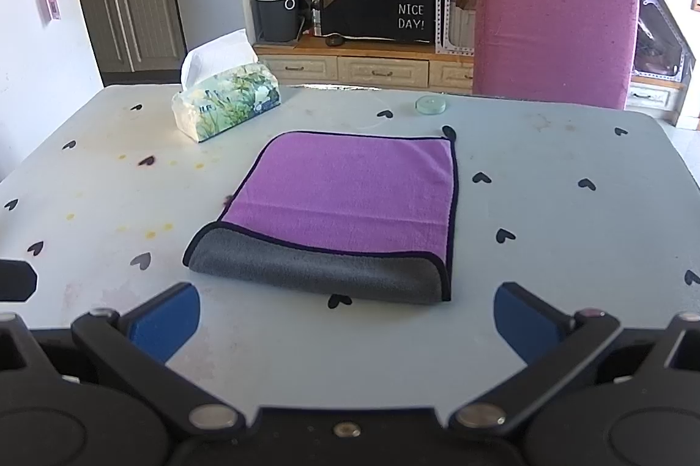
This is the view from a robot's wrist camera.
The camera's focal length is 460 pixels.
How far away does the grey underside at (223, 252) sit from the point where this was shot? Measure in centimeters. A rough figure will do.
50 centimeters
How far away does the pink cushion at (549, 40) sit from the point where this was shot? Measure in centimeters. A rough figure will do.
181 centimeters
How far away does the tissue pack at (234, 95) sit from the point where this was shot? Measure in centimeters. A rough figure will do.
74 centimeters
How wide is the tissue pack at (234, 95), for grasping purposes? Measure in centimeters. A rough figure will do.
9 centimeters
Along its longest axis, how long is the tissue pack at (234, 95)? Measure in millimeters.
186 millimeters
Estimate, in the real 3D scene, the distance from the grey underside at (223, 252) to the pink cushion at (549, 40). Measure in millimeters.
1791 millimeters
